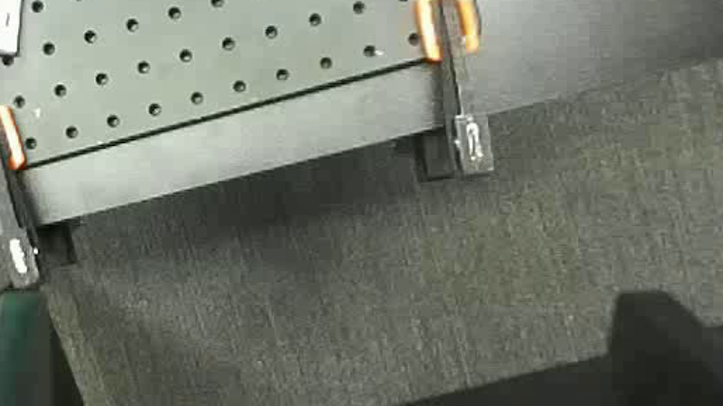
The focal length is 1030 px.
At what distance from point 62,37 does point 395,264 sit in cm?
84.4

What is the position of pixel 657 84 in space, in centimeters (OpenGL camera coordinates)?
(36.1, 14.7, -140.2)

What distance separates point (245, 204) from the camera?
1358 millimetres

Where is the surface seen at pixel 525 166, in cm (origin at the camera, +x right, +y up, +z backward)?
(20.3, 4.6, -139.4)

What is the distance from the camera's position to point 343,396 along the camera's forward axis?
4.581 feet

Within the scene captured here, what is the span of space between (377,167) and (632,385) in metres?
1.21

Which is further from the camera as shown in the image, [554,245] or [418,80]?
[554,245]

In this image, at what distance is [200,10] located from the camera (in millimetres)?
594

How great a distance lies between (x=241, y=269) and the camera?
4.478ft

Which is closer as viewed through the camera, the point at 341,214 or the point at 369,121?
the point at 369,121

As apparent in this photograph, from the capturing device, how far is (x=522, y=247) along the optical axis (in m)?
1.40

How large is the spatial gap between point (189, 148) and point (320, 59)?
9.2cm

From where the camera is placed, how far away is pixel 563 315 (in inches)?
55.76

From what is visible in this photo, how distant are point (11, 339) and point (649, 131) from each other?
1341 mm

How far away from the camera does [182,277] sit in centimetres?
135.8

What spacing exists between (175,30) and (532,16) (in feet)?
0.66

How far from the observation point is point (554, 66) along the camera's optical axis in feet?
2.02

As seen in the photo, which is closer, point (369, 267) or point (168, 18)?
point (168, 18)

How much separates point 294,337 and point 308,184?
0.21 metres

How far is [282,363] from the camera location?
1.38m

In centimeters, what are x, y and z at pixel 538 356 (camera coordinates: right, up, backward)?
(22.4, -20.2, -141.8)
